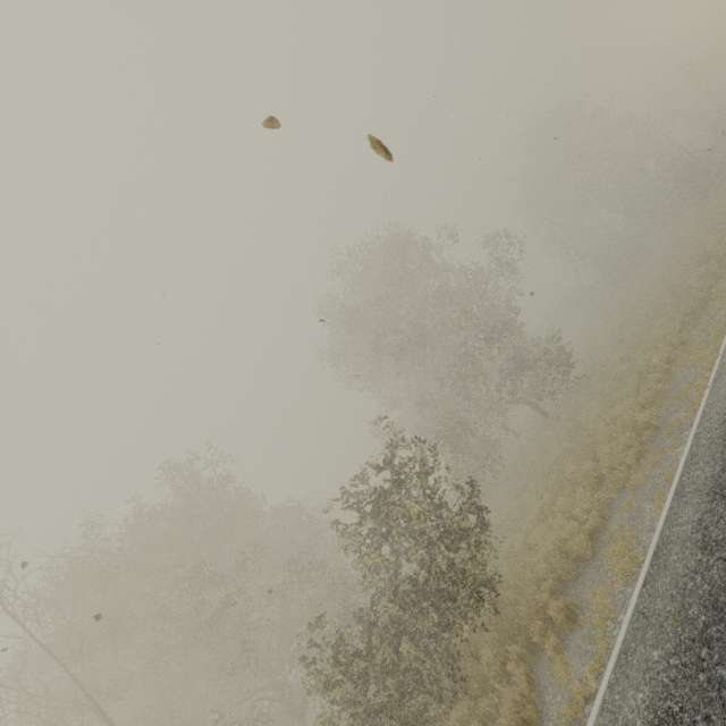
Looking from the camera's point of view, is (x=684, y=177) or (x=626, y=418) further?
(x=684, y=177)

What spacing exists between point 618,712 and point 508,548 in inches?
343

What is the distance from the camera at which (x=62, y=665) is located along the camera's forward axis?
1110 centimetres

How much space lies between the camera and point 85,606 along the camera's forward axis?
1540 cm

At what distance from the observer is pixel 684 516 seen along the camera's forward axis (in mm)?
6031

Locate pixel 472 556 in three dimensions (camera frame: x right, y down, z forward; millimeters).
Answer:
(2848, 5033, 9445)

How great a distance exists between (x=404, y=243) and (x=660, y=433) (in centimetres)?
1790

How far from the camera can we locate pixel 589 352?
92.4 ft

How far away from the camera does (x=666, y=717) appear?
401 cm

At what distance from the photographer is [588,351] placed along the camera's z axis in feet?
93.0

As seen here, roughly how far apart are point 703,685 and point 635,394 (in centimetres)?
999

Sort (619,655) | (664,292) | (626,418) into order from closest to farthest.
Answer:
(619,655)
(626,418)
(664,292)

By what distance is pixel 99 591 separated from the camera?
626 inches

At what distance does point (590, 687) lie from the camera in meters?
5.61

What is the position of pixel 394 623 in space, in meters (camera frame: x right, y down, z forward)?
(0.87, 7.24, 10.09)

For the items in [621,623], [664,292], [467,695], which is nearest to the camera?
[621,623]

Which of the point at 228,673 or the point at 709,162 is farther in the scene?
the point at 709,162

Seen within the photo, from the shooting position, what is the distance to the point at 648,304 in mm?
21000

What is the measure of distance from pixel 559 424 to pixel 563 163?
33657 mm

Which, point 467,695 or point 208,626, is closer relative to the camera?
point 467,695

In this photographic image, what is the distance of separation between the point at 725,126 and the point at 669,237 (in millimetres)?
8954
